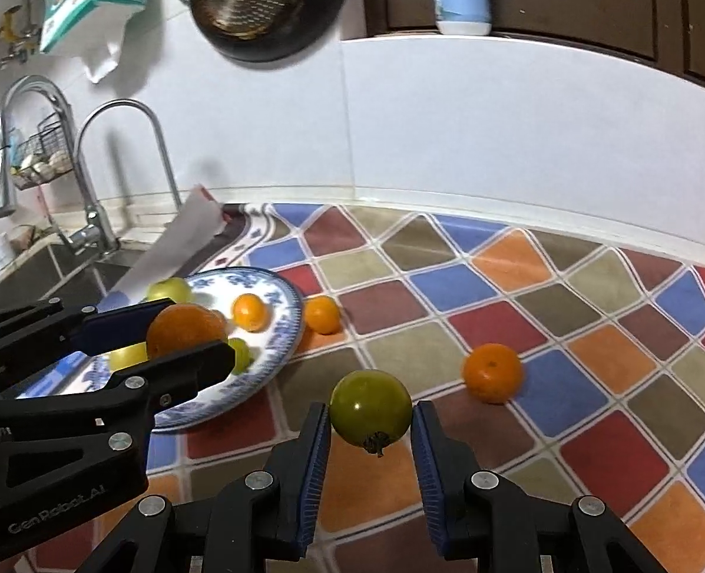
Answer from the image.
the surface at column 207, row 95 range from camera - 44.7 cm
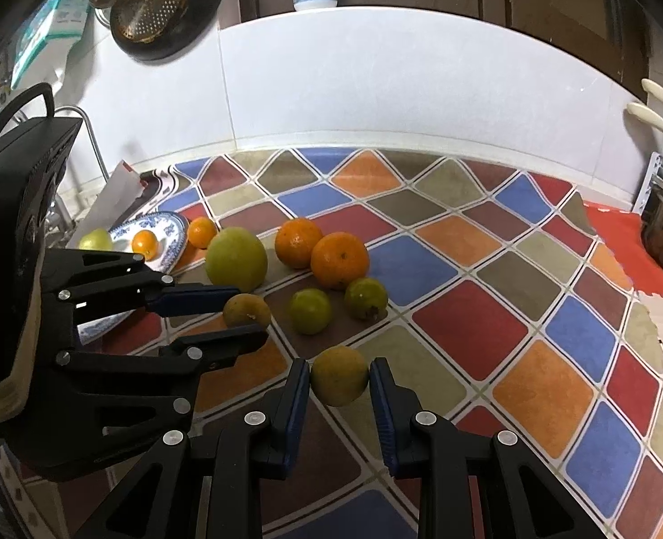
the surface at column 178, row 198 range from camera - 38.3 cm
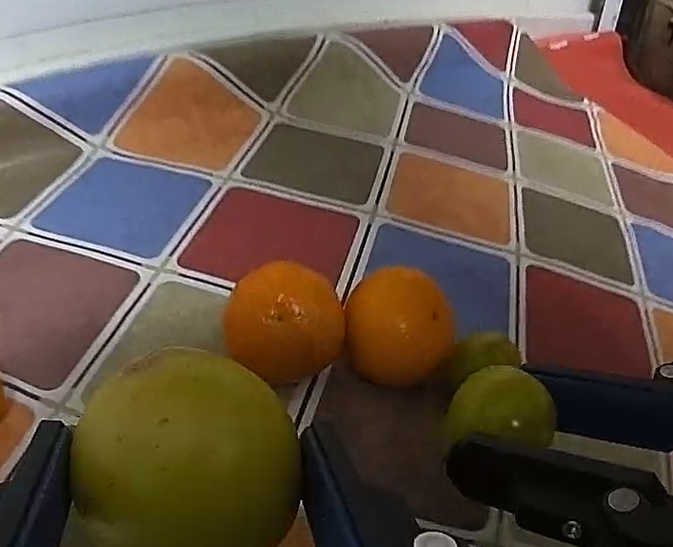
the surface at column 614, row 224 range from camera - 33.3 cm
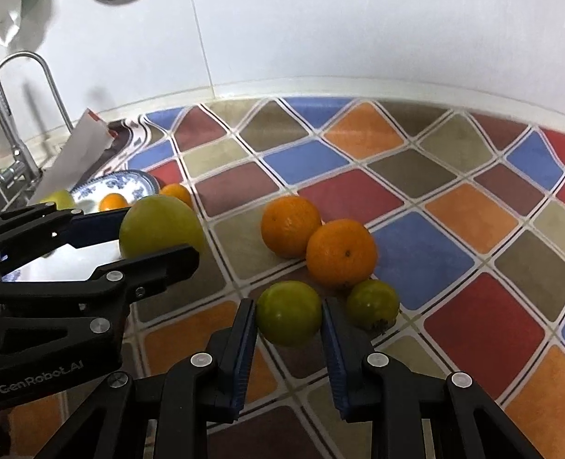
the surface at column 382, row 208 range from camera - 22.1 cm
